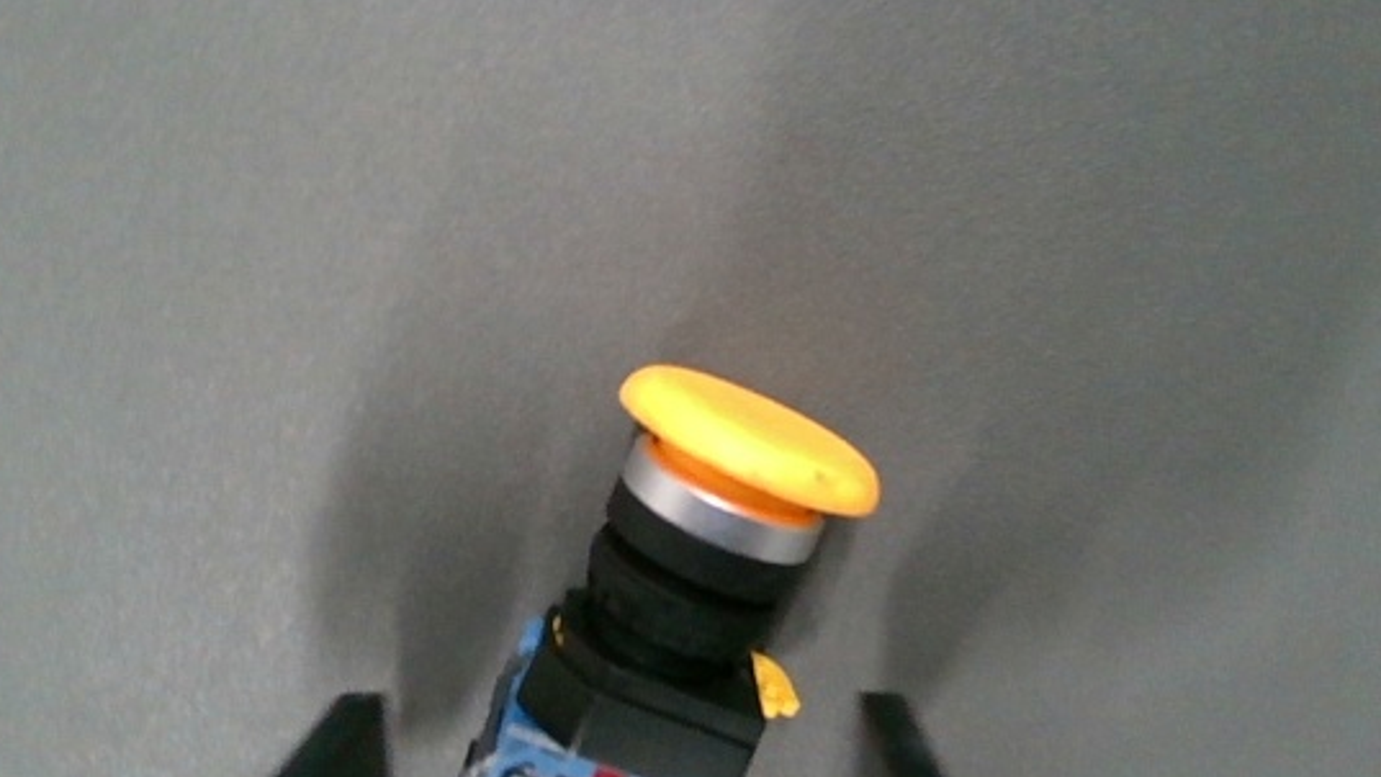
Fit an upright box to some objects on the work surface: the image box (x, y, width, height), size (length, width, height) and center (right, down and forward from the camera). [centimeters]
- yellow push button switch: [620, 365, 260, 157], [3.5, 1.4, 3.3], [0.7, 0.7, 14.3] cm

